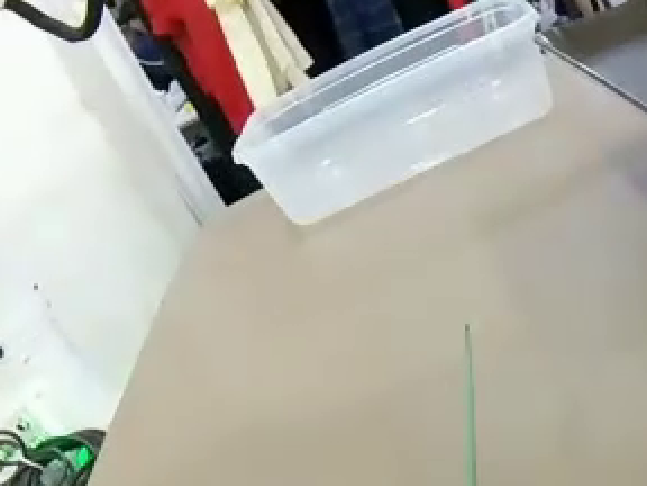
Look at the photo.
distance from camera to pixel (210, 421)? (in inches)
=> Depth: 23.0 inches.
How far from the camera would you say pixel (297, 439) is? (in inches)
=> The camera is 19.7 inches from pixel (297, 439).
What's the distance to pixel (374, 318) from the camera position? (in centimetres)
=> It's about 59.0 centimetres away.
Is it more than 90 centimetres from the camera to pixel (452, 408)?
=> No
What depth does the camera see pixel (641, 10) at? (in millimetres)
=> Roughly 583 millimetres from the viewpoint.
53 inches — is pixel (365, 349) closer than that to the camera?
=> Yes
